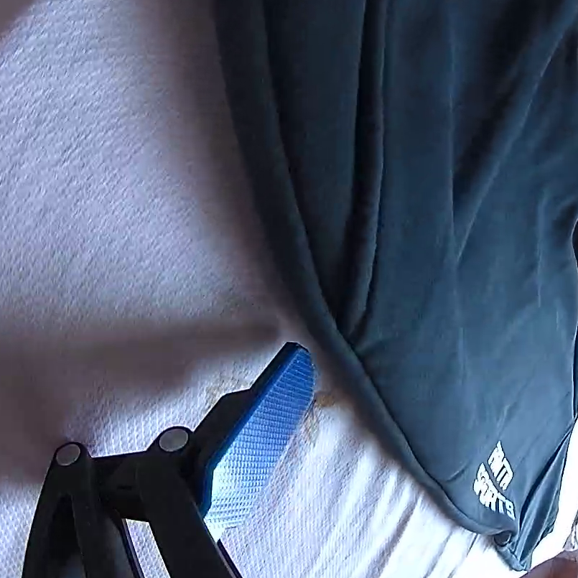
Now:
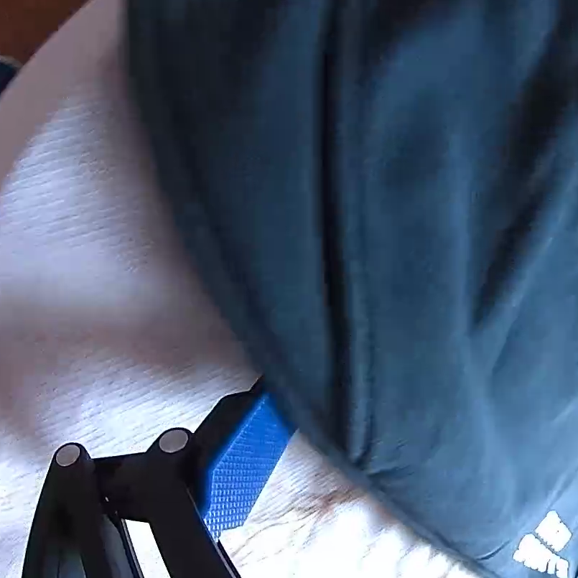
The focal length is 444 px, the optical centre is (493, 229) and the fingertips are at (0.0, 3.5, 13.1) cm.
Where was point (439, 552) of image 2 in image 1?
[406, 476]
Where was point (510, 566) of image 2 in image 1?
[469, 497]
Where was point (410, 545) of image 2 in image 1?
[382, 466]
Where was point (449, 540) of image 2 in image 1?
[420, 452]
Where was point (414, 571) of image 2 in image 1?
[385, 500]
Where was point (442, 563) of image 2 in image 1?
[409, 492]
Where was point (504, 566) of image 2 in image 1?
[464, 496]
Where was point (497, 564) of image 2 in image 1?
[460, 492]
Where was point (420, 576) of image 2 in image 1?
[390, 506]
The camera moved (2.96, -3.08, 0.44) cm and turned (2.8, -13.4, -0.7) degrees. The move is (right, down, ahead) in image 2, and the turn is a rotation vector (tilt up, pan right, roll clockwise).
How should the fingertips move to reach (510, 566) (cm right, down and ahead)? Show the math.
Match in image 1: (469, 497)
Lens distortion: too large to triangulate
Depth ≈ 20.3 cm
Right of the camera ≈ 1.0 cm
Down from the camera ≈ 19.5 cm
Offset = (right, down, depth) − fingertips = (1.0, 19.5, 20.3) − (0.0, 3.5, 13.1) = (1.0, 16.0, 7.2) cm
Between the fingers? no
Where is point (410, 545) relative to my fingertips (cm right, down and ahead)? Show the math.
Match in image 1: (382, 466)
Lens distortion: too large to triangulate
Depth ≈ 13.7 cm
Right of the camera ≈ -3.2 cm
Down from the camera ≈ 12.1 cm
Offset = (right, down, depth) − fingertips = (-3.2, 12.1, 13.7) − (0.0, 3.5, 13.1) = (-3.2, 8.6, 0.6) cm
Between the fingers? no
